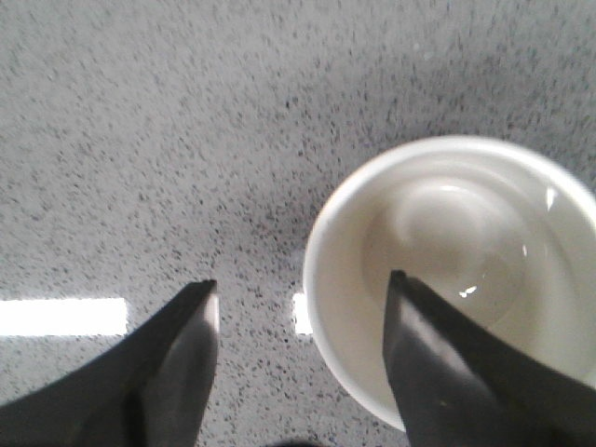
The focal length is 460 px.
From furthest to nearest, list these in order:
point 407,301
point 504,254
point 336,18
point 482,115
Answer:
point 336,18, point 482,115, point 504,254, point 407,301

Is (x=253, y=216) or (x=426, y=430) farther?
(x=253, y=216)

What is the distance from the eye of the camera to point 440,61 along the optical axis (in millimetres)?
230

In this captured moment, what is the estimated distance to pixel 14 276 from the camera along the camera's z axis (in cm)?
28.7

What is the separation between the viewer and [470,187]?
0.201 meters

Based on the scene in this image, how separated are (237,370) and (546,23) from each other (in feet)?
0.768

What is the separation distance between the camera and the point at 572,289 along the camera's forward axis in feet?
0.522

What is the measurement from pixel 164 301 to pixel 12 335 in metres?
0.107

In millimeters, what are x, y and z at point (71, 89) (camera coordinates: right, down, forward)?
(-140, -69, 282)

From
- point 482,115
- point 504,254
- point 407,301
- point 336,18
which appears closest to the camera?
point 407,301

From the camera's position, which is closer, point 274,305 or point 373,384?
point 373,384

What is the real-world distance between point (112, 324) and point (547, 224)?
233mm

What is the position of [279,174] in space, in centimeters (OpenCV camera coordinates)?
(-1.0, -1.5, 24.8)

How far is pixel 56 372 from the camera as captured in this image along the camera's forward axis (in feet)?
0.909

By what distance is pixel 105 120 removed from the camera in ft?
0.904

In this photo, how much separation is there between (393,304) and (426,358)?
0.020m

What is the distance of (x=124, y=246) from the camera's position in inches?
10.61

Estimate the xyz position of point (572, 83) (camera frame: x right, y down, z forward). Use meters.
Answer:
(0.128, -0.056, 0.215)

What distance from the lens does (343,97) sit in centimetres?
24.1

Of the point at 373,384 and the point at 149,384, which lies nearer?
the point at 149,384

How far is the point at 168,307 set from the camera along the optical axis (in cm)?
10.0

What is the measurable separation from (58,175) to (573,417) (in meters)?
0.291

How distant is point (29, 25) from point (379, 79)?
226 mm
